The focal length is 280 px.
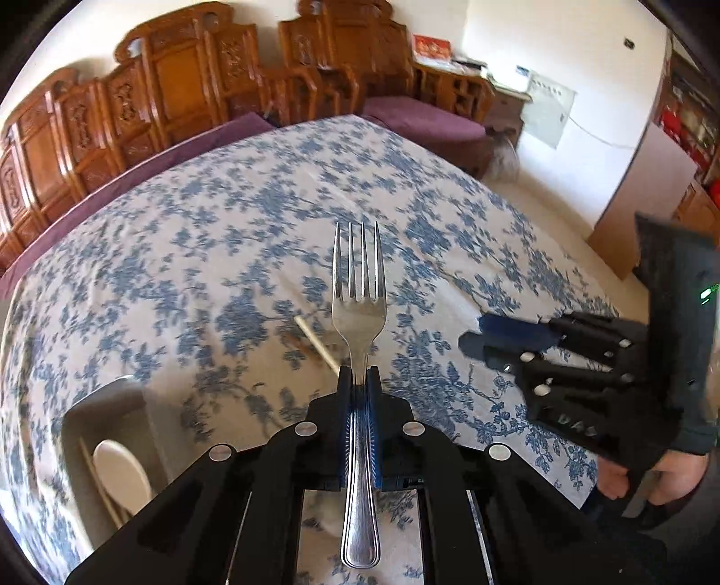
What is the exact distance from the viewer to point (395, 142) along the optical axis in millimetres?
489

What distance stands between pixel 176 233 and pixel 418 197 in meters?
0.346

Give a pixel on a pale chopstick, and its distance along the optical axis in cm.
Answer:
[317,344], 22.4 cm

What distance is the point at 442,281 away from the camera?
0.281 m

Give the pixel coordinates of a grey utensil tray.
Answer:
(86,419)

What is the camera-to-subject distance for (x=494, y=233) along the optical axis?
0.336m

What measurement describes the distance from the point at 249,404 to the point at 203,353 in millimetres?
67

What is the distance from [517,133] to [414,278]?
1.684 metres

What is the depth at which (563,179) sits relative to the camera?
1192mm

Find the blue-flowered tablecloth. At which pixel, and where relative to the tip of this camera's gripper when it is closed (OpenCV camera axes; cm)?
(225, 234), offset (-16.7, -12.4, 17.9)

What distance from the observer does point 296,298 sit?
0.852ft

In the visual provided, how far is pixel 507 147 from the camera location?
1.288 metres

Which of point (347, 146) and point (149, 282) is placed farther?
point (347, 146)

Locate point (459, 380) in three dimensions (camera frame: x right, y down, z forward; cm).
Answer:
(8.5, 6.4, 21.9)

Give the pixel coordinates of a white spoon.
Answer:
(122, 477)

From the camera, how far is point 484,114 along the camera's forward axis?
0.934m

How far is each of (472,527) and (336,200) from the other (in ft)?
1.211

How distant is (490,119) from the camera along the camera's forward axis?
103.7 cm

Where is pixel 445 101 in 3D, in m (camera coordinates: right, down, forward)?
(0.415, -0.995, 1.025)

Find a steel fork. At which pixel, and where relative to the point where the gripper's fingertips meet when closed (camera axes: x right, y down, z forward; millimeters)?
(359, 311), offset (0, -32, 14)

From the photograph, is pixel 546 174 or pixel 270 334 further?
pixel 546 174
